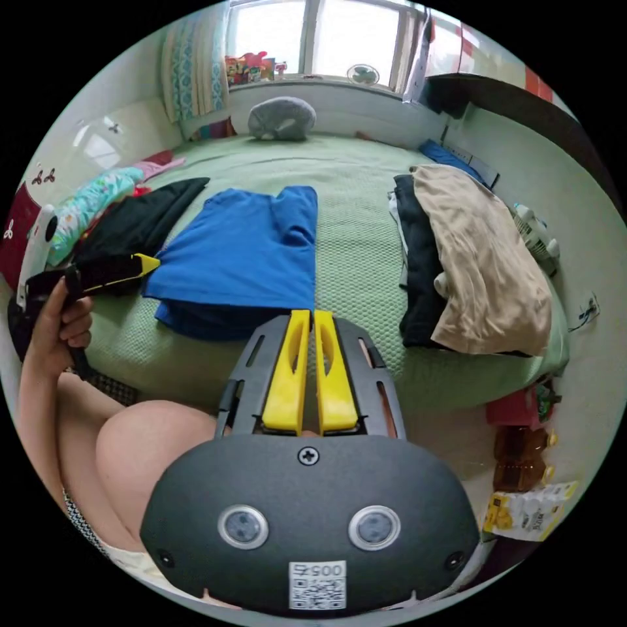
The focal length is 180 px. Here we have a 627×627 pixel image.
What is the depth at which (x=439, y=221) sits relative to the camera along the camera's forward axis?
205 millimetres

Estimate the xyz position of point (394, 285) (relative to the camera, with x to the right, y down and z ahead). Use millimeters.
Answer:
(132, -54, 287)

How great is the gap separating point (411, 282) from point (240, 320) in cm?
25.0

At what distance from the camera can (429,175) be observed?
0.267 m

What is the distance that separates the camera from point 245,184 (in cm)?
43.9

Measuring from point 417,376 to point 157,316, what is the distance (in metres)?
0.419

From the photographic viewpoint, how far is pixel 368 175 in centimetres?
50.6

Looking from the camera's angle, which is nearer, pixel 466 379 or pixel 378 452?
pixel 378 452

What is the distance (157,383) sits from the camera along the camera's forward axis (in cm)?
25.1

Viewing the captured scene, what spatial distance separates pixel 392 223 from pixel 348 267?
7.12 inches

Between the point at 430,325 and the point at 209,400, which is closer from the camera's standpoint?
the point at 430,325

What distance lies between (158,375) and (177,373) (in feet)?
0.181

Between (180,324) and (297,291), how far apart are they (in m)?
0.193

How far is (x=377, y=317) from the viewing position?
260mm

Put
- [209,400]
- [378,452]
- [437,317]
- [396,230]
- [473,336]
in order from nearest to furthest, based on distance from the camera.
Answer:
1. [378,452]
2. [473,336]
3. [437,317]
4. [209,400]
5. [396,230]

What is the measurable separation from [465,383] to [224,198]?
587 mm

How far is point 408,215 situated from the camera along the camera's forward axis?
30.5cm

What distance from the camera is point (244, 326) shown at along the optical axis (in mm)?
238

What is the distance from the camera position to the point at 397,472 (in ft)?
0.128

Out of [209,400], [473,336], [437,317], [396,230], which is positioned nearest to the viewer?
[473,336]

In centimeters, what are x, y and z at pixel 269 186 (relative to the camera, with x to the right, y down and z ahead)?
(-13.1, -37.1, 43.3)

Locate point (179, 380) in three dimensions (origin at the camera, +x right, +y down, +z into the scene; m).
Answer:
(-0.228, 0.105, 0.244)

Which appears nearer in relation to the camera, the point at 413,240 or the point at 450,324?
the point at 450,324
